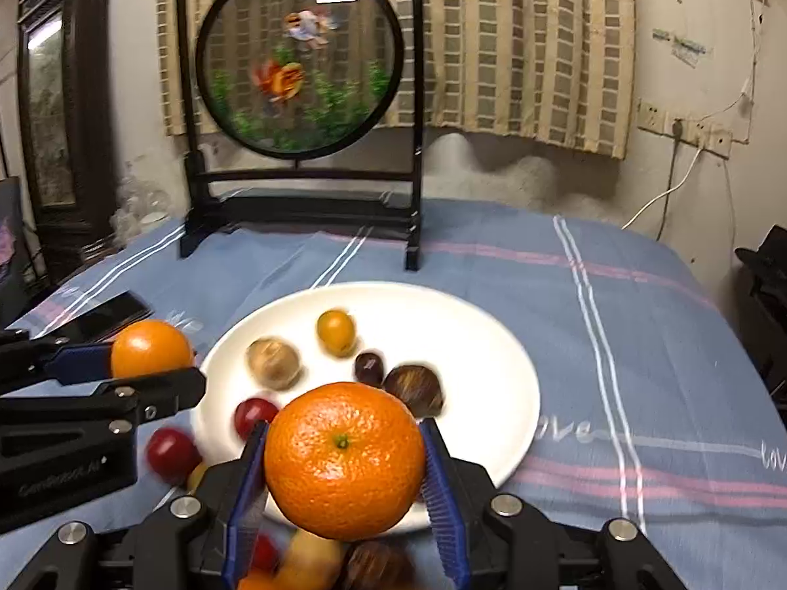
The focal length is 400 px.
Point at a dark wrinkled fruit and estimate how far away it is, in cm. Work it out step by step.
Pixel: (413, 383)
Edge pixels: (395, 367), (442, 410)
Apparent size = √((442 - 395)² + (410 - 367)²) = 64 px
Actual size ≈ 4.6 cm
Depth = focal length × actual size / apparent size = 400 × 4.6 / 64 = 28.7 cm
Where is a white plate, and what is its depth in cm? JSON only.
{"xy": [489, 380], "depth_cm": 30.3}
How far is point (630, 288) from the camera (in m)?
0.409
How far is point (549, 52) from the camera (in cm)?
68.9
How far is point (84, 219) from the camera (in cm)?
134.6
